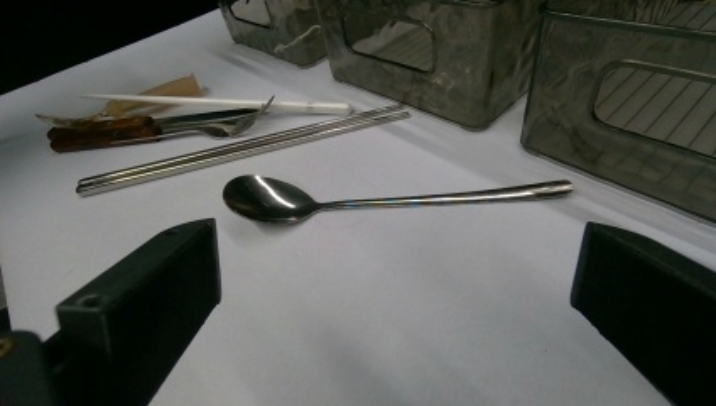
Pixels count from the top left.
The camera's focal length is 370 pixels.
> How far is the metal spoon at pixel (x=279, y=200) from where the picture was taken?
20.3 cm
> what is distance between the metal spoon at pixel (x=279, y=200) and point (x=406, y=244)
7.4 cm
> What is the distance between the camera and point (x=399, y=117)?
25.4 cm
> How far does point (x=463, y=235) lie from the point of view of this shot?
17.7 cm
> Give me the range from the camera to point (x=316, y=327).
15.8 cm
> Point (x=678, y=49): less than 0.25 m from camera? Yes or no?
yes
